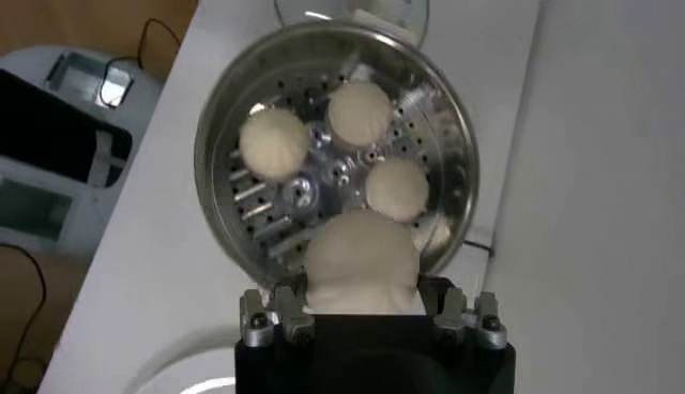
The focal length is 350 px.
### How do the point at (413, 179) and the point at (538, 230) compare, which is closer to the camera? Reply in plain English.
From the camera's viewpoint, the closer of the point at (413, 179) and the point at (538, 230) is the point at (413, 179).

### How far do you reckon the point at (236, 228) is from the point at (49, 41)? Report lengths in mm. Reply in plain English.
A straight line from the point at (236, 228) to the point at (49, 41) would be 1315 mm long.

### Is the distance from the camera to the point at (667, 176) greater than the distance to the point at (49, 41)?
No

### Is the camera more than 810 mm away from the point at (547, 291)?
No

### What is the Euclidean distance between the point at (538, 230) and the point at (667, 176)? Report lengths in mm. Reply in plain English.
The vector from the point at (538, 230) to the point at (667, 176) has a length of 175 mm.

